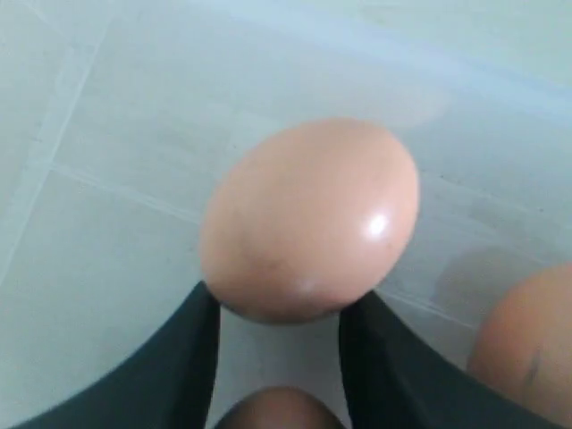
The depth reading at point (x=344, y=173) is 88mm.
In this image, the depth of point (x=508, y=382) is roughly 85mm.
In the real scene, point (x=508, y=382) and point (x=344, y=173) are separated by 51mm, point to point.
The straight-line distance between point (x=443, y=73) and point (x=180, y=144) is 83mm.
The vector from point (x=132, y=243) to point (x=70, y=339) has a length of 35mm.
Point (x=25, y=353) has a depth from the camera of 138mm.
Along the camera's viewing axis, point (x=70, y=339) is 137mm out.
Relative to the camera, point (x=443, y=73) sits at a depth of 132mm.
